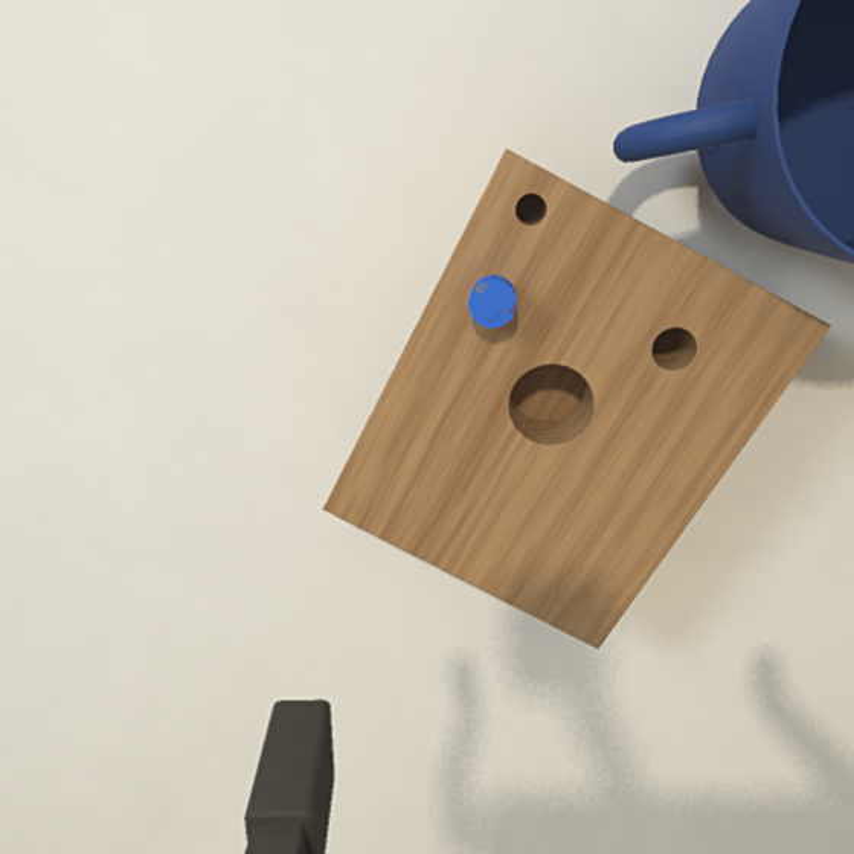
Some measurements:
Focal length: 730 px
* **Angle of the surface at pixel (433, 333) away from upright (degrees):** 90
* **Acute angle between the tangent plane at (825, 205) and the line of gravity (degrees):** 90
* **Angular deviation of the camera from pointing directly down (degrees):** 19
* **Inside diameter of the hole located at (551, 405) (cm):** 2.8
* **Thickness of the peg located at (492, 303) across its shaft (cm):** 1.4
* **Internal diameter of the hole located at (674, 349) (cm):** 1.4
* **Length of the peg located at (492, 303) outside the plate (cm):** 1.3
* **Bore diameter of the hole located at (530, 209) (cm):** 0.9
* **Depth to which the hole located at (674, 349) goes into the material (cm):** 2.6
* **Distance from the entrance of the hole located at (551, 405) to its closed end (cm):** 2.7
